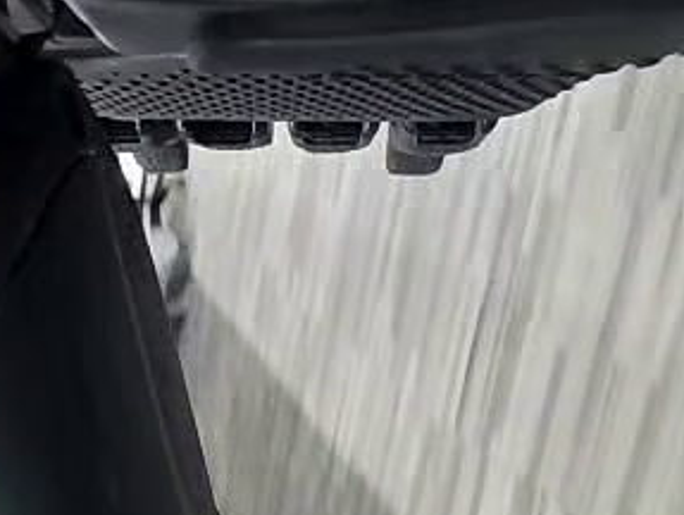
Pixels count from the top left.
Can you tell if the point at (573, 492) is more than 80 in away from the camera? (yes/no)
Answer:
No
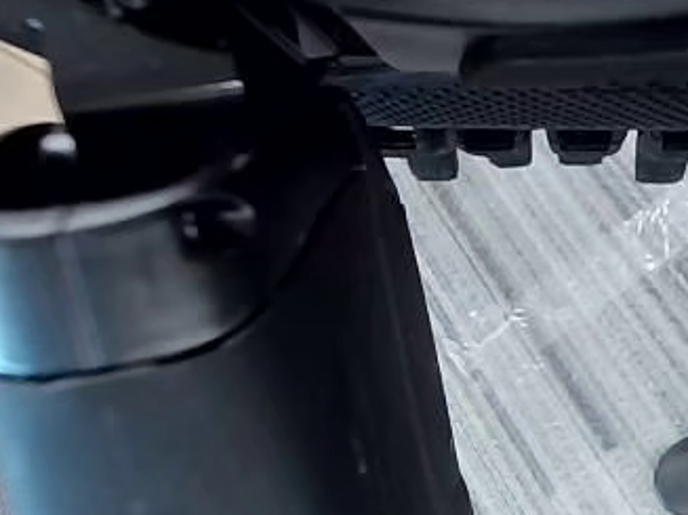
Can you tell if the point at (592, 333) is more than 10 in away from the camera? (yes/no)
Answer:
Yes
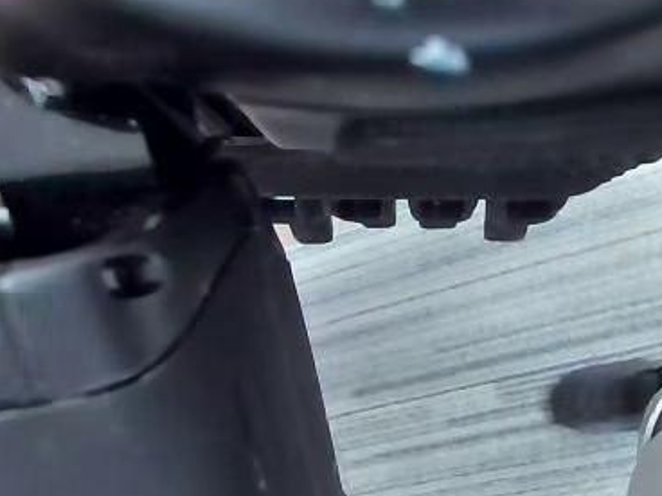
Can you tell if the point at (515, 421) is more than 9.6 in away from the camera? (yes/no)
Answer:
Yes
